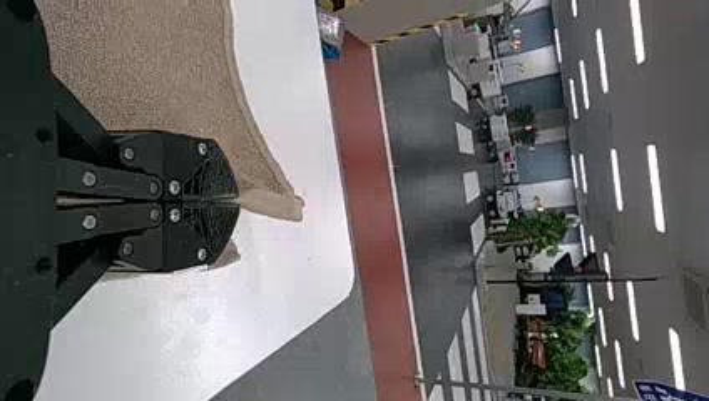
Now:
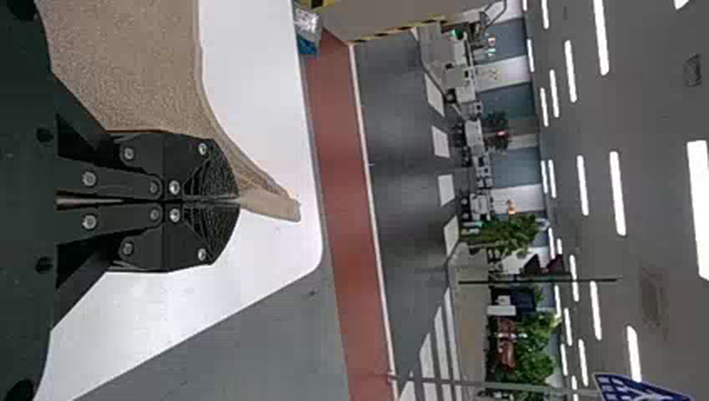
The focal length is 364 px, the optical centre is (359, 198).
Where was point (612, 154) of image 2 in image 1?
[650, 147]
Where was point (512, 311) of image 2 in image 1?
[542, 310]
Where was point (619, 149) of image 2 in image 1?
[657, 142]
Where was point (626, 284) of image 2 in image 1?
[666, 284]
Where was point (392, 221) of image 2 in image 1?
[417, 220]
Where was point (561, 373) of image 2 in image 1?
[595, 374]
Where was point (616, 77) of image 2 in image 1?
[652, 67]
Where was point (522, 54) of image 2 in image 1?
[549, 44]
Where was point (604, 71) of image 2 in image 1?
[640, 59]
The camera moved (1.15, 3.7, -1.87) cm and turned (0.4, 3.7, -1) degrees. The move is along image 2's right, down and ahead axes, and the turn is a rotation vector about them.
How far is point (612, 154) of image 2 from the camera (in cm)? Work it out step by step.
In image 1: (650, 147)
Lens distortion: small
With the camera's turn undone = (650, 147) rotated by (-0.4, -3.7, 1) degrees = (614, 157)
Disparity in y = 157 − 154 = 3 px, too small to triangulate
Depth ≈ 542.9 cm
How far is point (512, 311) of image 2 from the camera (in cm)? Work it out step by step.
In image 1: (542, 310)
Lens distortion: small
With the camera's turn undone = (542, 310) rotated by (-0.4, -3.7, 1) degrees = (512, 312)
Disparity in y = 312 − 311 = 1 px, too small to triangulate
Depth ≈ 1174.3 cm
